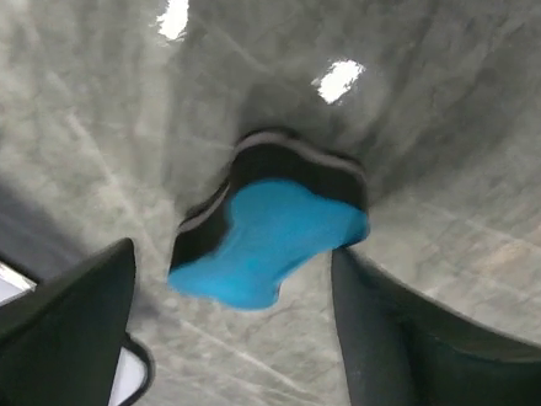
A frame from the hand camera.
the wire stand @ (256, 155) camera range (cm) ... not found
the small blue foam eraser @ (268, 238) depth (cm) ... 12.8
